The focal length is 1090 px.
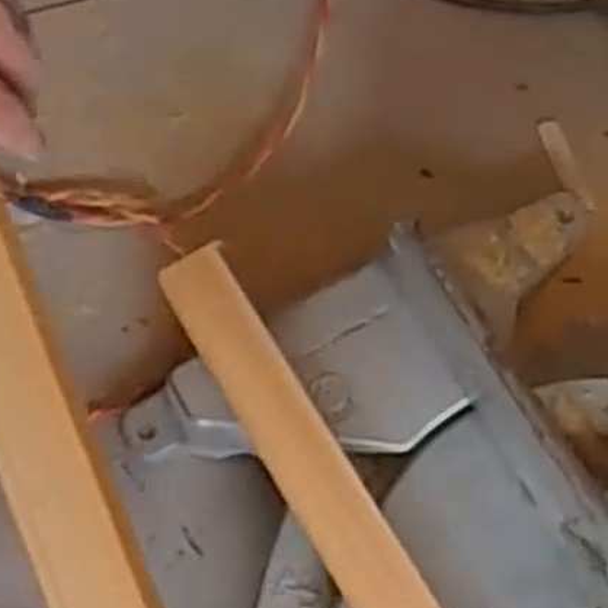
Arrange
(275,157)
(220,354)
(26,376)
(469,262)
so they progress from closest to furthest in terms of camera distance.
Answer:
(26,376) < (220,354) < (469,262) < (275,157)

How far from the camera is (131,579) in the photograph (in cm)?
34.7

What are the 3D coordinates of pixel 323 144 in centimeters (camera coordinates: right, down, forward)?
(1.2, -9.6, 65.2)

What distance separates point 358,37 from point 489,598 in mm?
346

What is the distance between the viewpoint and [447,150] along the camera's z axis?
655mm

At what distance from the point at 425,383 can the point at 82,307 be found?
203 mm

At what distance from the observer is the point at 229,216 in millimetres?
634

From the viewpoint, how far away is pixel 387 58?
0.67 metres

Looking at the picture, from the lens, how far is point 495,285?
57.7 centimetres

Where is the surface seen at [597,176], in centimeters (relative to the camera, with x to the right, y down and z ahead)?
(17.6, -7.6, 64.8)

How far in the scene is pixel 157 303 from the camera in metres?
0.62

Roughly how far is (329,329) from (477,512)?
0.11 meters

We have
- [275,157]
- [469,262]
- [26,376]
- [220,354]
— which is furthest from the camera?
[275,157]

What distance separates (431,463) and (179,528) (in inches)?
5.65

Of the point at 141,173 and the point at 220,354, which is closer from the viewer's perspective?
the point at 220,354

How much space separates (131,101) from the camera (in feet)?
2.17

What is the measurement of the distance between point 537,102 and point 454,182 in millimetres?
76

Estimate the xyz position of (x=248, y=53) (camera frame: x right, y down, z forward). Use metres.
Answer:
(-0.035, -0.156, 0.671)

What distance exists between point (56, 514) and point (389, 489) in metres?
0.20

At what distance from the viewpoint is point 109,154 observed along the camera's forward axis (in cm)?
65.1

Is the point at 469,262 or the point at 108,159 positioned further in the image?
the point at 108,159

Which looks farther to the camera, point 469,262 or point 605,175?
point 605,175

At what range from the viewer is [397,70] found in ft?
2.19
